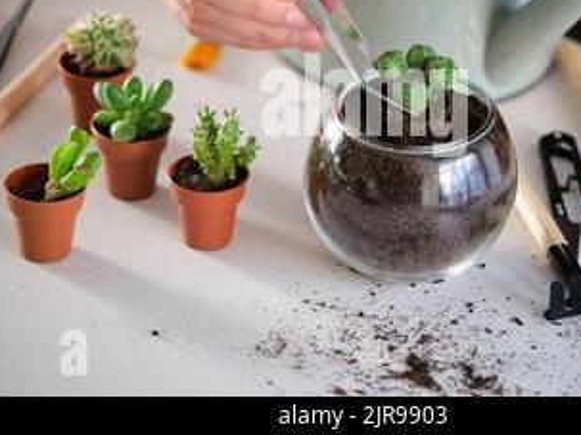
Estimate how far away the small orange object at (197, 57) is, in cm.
80.5
